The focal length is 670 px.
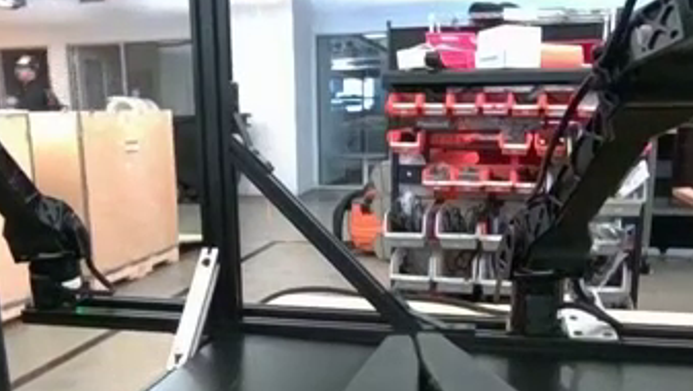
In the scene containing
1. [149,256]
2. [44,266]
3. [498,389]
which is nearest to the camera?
[498,389]

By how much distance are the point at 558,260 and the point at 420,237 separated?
1.60 m

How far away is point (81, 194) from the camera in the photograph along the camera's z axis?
343.3 cm

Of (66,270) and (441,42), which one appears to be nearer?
(66,270)

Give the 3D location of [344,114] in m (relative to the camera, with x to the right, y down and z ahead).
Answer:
(-0.017, -0.605, 5.043)

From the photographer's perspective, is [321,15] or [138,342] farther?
[321,15]

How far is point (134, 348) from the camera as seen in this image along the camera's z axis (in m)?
3.11

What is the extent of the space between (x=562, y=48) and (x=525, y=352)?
1.70 metres

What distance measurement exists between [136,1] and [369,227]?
2718mm

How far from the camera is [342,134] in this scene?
505.9 centimetres

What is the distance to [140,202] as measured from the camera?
12.128 feet

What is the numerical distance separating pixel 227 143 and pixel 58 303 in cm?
31.8

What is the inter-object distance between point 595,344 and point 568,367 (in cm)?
4.9

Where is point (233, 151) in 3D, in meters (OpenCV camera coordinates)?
(-0.130, -0.049, 0.761)

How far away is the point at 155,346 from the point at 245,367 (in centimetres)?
266.6

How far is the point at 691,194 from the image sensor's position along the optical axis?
96.44 inches

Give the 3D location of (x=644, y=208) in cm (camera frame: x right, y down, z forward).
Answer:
(104.4, 5.0, 229.1)

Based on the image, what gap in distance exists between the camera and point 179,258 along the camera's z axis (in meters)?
4.08

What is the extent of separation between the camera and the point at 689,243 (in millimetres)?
3654

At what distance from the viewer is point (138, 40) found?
16.331ft

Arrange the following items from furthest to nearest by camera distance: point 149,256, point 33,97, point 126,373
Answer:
point 33,97, point 149,256, point 126,373

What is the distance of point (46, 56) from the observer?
16.536 ft

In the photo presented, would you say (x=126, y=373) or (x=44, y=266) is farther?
(x=126, y=373)
